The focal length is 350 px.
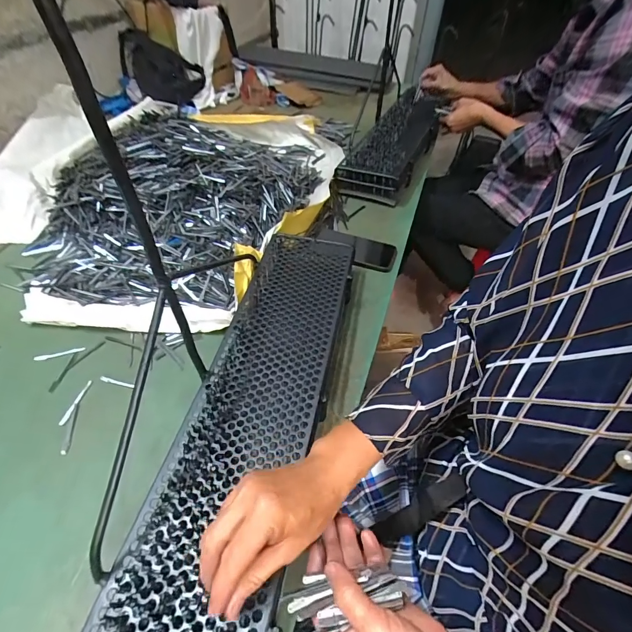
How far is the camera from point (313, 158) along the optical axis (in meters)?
0.983

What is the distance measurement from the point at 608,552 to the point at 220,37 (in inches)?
60.77

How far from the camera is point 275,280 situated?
55.2cm

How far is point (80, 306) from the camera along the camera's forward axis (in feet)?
1.926

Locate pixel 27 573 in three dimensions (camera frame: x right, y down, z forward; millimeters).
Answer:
(-295, 263, 363)

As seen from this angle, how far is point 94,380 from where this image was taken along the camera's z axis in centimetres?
50.5

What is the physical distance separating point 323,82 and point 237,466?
1.461 m

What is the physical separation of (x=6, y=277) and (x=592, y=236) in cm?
85.2

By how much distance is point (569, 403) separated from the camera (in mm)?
234

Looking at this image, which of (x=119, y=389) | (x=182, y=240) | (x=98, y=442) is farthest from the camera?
(x=182, y=240)

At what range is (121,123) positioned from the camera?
90.6 centimetres

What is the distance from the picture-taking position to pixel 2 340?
0.548 m

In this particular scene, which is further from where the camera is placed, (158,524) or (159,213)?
(159,213)

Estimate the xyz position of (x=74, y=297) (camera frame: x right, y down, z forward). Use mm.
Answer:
(-409, -31, 602)

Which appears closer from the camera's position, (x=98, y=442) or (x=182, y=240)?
(x=98, y=442)

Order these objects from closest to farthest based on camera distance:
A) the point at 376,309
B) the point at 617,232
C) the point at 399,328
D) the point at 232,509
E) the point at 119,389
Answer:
1. the point at 617,232
2. the point at 232,509
3. the point at 119,389
4. the point at 376,309
5. the point at 399,328

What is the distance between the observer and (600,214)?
0.226 m

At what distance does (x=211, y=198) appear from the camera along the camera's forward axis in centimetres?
74.7

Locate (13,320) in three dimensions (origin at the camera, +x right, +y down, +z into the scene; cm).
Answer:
(-48.5, 0.7, 56.8)

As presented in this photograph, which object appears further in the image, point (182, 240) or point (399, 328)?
point (399, 328)

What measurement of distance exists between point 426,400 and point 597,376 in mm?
150

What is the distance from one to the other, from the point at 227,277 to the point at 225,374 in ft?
0.762

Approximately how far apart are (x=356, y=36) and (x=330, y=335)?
1764mm
